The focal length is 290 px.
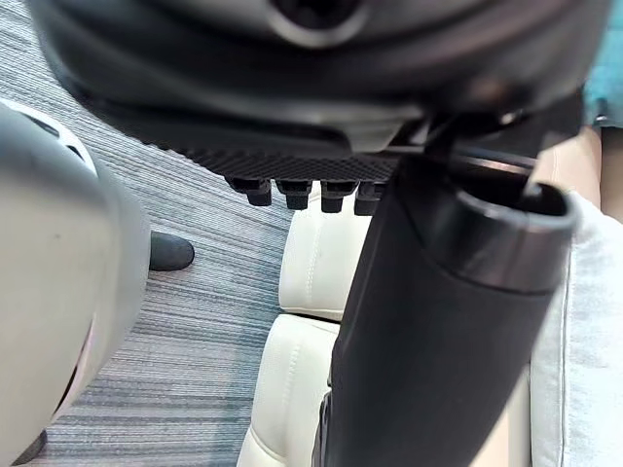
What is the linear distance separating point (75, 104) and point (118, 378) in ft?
1.512

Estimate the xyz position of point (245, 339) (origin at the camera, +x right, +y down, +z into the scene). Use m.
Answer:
(-0.160, 0.184, 0.594)

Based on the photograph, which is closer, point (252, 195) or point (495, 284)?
point (495, 284)

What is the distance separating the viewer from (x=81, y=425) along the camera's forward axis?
0.458 meters

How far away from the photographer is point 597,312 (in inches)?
13.69

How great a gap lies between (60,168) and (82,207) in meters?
0.023

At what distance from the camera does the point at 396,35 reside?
41 millimetres

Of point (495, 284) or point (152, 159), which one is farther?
point (152, 159)

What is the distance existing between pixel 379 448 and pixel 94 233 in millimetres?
196

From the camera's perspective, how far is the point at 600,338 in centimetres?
34.0

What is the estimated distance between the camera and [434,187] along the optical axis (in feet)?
0.171

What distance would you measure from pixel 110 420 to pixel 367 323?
2.015ft

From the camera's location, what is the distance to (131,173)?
1.665 feet

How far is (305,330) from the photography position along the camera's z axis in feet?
1.421

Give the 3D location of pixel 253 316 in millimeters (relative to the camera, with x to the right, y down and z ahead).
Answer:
(-147, 140, 605)

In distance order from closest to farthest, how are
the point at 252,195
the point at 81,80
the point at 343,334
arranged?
1. the point at 81,80
2. the point at 343,334
3. the point at 252,195

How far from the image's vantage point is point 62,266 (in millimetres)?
151

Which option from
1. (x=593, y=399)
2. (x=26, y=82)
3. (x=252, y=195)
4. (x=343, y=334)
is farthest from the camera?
(x=26, y=82)

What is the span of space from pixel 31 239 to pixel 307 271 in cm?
37.2

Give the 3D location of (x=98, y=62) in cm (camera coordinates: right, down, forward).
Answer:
(-3.5, -2.9, 4.4)

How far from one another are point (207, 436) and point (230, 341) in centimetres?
17.5

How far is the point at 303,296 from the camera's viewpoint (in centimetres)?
47.6

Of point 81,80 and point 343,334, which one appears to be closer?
point 81,80
